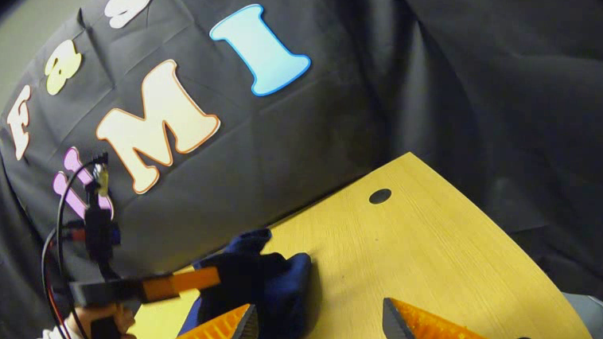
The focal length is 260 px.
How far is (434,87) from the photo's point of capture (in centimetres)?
58.9

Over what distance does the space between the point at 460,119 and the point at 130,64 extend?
36.83 inches

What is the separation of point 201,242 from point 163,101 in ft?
1.563

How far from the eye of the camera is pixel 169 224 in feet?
2.245

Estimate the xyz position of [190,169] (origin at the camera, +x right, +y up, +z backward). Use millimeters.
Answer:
(-292, 5, -632)

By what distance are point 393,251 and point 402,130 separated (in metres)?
0.380

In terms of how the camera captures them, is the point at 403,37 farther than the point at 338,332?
Yes

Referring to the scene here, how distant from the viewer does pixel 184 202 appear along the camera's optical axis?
0.662 m

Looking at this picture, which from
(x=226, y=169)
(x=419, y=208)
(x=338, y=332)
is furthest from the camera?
(x=226, y=169)

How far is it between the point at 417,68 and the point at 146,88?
2.292 ft

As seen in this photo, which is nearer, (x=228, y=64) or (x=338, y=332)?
(x=338, y=332)

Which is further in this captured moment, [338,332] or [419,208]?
[419,208]

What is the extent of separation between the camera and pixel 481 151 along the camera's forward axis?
0.641m

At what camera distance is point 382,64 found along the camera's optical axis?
564 mm

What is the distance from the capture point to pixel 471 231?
35.1cm

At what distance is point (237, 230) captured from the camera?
702mm

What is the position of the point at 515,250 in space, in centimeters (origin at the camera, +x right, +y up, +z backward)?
(31.6, -12.2, -25.9)

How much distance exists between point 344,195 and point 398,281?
0.352 meters

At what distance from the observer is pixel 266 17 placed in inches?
20.02

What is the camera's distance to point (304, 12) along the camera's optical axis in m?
0.505

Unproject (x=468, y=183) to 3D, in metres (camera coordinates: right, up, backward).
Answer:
(0.537, -0.035, -0.702)

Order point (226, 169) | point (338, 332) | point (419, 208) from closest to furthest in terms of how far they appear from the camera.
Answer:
point (338, 332) < point (419, 208) < point (226, 169)

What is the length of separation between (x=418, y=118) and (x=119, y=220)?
976 mm
